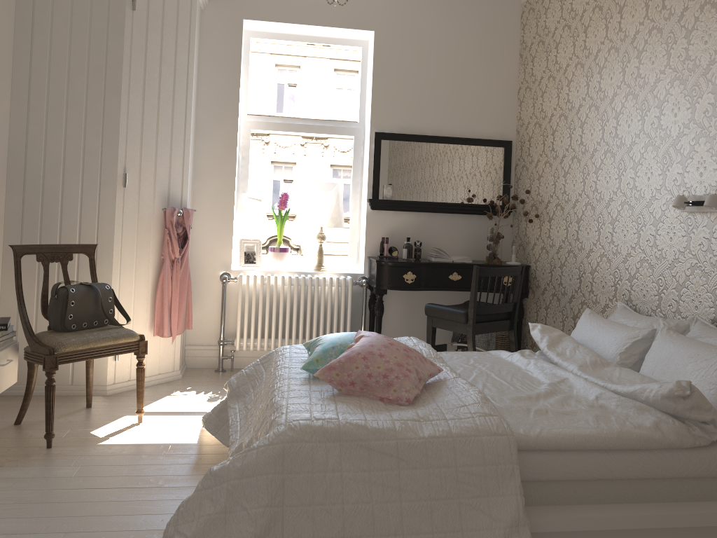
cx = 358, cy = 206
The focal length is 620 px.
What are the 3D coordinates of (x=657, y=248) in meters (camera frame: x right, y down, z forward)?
(1.43, 0.20, 2.95)

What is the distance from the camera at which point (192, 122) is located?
4153 mm

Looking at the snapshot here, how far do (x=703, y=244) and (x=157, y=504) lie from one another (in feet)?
8.03

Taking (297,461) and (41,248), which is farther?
(41,248)

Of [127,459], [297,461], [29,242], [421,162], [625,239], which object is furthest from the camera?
[421,162]

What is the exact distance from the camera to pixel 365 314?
4.41 metres

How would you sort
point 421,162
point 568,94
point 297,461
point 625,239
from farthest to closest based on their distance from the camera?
point 421,162 → point 568,94 → point 625,239 → point 297,461

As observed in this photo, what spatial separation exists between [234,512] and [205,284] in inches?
112

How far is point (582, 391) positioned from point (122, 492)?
180 cm

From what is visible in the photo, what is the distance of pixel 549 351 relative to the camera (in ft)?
9.11

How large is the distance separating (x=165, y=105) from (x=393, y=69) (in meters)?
1.66

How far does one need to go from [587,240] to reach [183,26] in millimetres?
2841

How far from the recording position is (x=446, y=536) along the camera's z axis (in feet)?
5.49

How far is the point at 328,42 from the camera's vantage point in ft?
15.6

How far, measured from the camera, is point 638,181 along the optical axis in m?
3.13

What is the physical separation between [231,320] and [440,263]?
5.01 feet

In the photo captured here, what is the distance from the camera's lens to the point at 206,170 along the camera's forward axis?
14.3 feet

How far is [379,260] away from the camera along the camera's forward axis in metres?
4.17

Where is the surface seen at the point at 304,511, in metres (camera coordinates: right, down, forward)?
(-0.14, 0.82, 1.66)

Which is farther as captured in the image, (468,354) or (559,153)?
(559,153)

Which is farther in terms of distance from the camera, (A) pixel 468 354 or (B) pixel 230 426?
(A) pixel 468 354

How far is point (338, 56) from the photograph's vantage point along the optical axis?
15.7 feet

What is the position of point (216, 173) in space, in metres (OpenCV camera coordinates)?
(-1.01, -0.24, 4.36)
